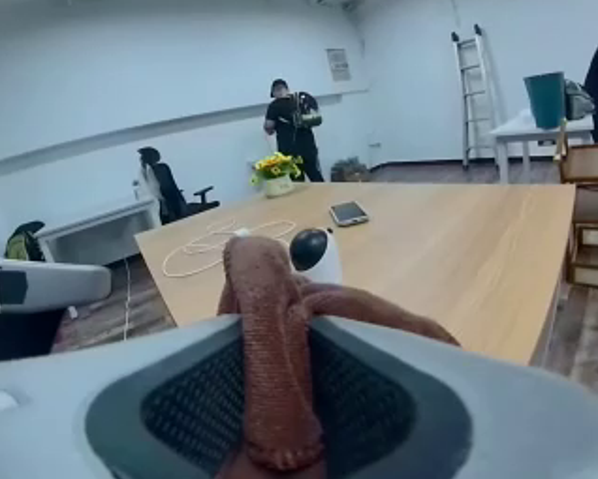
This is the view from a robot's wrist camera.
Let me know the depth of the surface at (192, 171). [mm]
3039 millimeters
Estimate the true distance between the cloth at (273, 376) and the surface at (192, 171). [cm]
328.1 centimeters
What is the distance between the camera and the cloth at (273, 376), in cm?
9.2 centimeters
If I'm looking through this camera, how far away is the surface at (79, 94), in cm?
214.4 centimeters
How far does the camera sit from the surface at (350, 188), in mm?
1003 millimeters
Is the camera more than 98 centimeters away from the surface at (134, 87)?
yep
